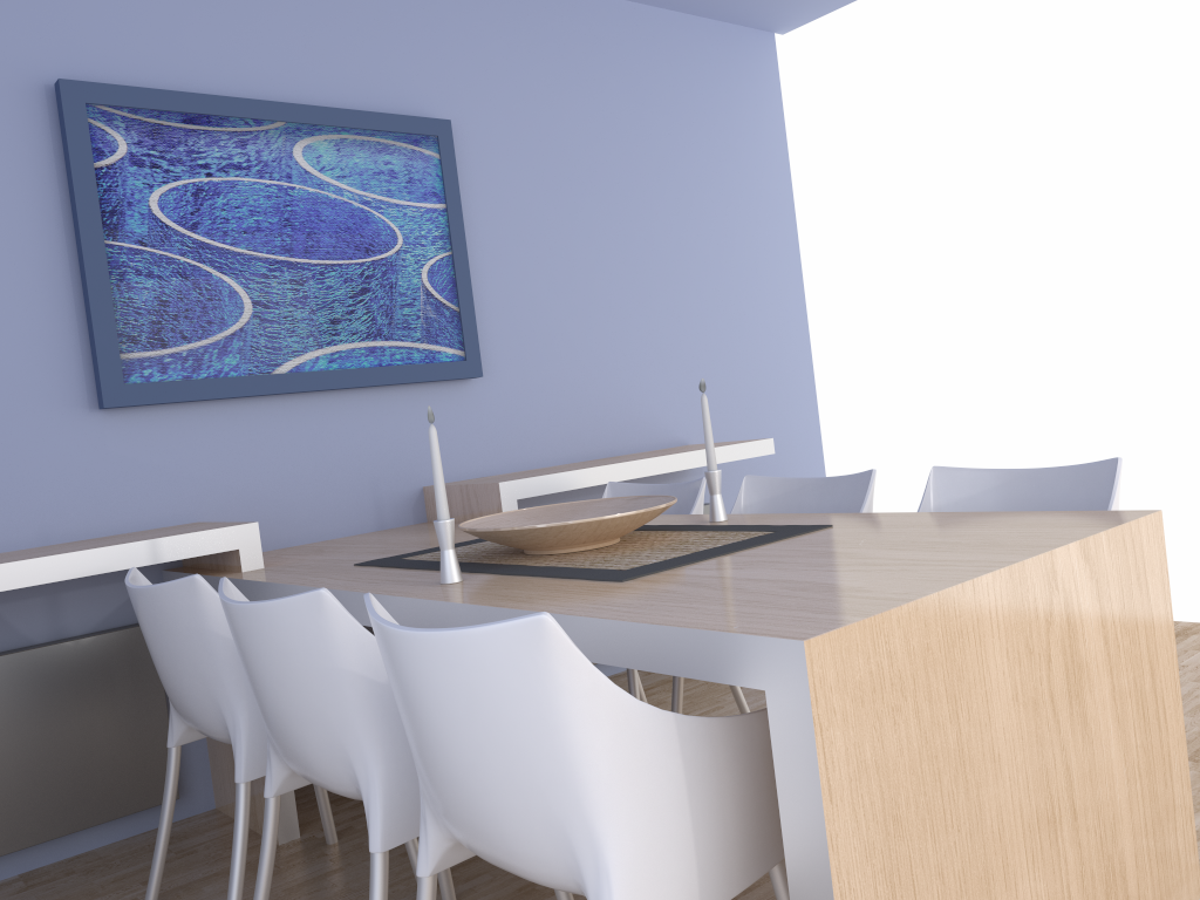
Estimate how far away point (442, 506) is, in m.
2.002
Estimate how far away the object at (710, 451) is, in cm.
251.1
